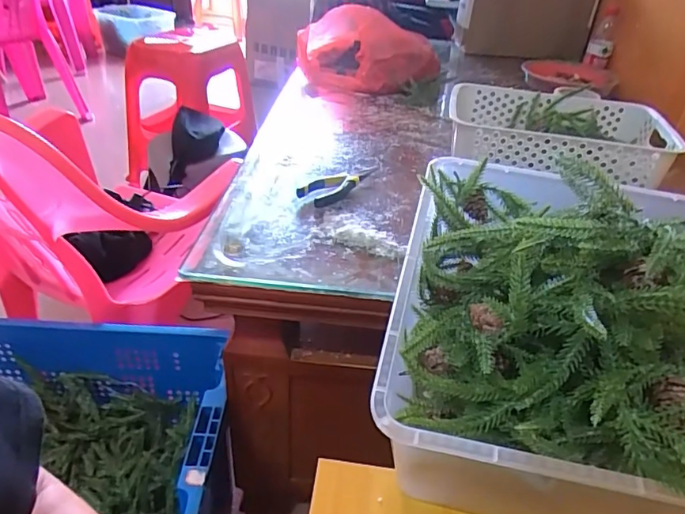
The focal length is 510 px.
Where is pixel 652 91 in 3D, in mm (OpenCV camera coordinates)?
(707, -378, 1167)

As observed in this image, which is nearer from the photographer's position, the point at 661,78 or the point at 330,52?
the point at 661,78

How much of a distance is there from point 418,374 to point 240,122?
1.787 metres

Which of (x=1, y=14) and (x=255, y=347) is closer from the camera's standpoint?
(x=255, y=347)

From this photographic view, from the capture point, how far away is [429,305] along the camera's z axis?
45.2cm

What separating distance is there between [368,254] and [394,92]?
28.04 inches

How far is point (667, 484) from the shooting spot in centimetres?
26.7

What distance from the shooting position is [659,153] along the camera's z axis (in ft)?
2.212

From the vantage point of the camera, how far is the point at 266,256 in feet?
1.994

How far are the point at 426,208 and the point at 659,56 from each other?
1.076 metres

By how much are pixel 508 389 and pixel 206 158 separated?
1.270m

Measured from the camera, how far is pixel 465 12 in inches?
66.95

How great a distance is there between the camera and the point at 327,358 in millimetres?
674

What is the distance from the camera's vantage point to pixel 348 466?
1.373 feet

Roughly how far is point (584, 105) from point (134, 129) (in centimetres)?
154.7

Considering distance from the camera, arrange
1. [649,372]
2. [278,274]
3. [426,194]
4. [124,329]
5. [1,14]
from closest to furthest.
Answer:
[649,372] → [426,194] → [278,274] → [124,329] → [1,14]

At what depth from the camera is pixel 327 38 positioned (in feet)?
4.352

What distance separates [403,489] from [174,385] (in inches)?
23.85

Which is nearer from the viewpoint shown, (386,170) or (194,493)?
(194,493)

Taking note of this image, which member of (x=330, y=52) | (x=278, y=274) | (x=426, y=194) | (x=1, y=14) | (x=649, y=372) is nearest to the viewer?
(x=649, y=372)

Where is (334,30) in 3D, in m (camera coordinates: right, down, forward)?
(-0.019, -0.562, 1.267)

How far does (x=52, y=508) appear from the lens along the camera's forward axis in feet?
0.931

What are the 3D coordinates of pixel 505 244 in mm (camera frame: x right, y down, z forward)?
(121, -9, 380)
